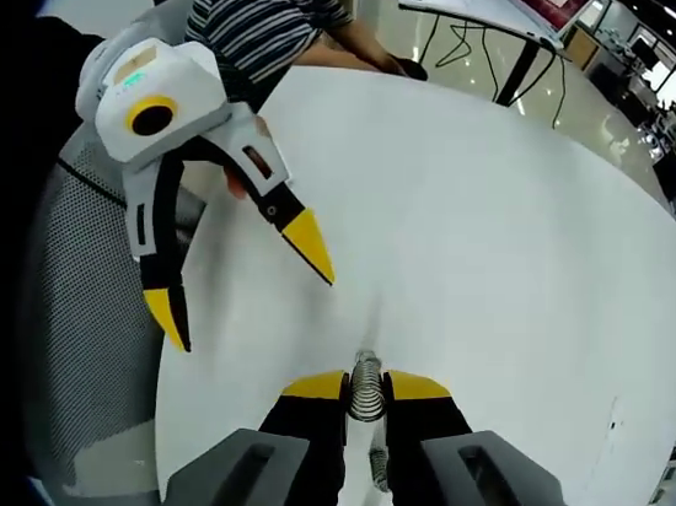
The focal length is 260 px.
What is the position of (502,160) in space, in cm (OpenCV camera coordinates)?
(21.2, -12.4, 27.7)

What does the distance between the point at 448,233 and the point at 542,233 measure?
0.133 m

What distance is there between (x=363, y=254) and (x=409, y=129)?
18.0 centimetres

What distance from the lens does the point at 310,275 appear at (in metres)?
0.231

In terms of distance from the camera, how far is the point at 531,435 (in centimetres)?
16.0

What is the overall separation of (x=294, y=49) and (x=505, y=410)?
0.577 meters

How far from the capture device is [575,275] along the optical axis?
0.218 metres

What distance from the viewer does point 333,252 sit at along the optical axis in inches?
9.38

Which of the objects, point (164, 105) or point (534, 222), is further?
point (534, 222)

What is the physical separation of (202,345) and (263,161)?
0.176 metres

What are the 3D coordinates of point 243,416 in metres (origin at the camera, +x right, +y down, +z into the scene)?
(-0.086, 0.144, 0.186)

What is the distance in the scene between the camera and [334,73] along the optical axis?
1.124 ft

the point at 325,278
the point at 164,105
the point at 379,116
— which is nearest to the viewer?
the point at 164,105

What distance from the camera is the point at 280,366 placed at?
203 millimetres

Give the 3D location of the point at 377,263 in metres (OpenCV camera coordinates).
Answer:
(0.036, 0.009, 0.233)

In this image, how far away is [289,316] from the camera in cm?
21.9

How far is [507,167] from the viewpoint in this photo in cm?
27.2

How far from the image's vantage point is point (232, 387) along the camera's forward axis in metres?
0.196

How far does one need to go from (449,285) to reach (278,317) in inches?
6.18

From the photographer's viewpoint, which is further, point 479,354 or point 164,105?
point 479,354

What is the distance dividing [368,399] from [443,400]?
0.030 m

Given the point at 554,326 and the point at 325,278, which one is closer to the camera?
the point at 325,278

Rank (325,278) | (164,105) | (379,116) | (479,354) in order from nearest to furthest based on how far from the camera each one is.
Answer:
(164,105), (325,278), (479,354), (379,116)
